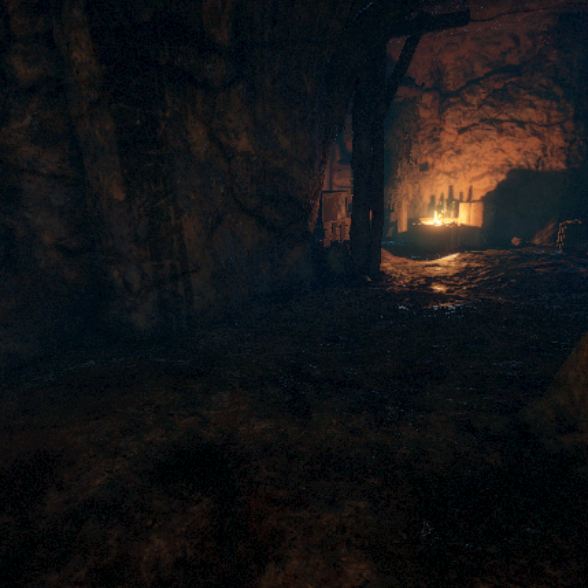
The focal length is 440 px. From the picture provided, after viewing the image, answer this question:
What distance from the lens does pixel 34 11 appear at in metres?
5.23

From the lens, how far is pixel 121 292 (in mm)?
5955

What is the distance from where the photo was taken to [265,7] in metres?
6.51

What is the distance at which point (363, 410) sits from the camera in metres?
3.86

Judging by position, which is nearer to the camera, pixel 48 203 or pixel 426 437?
pixel 426 437

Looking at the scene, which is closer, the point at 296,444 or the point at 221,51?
the point at 296,444

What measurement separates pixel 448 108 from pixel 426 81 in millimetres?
915

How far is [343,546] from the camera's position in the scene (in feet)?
7.81

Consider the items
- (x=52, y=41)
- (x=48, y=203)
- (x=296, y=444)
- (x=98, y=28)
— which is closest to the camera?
(x=296, y=444)

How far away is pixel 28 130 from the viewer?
222 inches

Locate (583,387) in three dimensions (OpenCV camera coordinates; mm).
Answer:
(1885, 640, 3106)

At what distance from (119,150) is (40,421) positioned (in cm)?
347

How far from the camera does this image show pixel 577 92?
1056 centimetres

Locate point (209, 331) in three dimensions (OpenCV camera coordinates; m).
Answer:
(-1.17, 0.53, 5.85)

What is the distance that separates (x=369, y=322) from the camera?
251 inches

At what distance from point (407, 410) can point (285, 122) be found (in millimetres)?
5207

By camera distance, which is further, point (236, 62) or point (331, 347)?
point (236, 62)

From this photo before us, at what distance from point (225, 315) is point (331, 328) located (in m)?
1.52

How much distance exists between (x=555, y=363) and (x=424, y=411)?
188cm

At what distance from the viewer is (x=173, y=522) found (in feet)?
8.42

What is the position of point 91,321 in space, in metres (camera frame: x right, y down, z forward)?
(-3.11, 0.43, 6.37)

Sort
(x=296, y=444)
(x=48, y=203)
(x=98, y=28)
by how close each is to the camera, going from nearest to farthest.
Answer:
1. (x=296, y=444)
2. (x=98, y=28)
3. (x=48, y=203)

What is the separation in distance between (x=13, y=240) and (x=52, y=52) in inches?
97.4
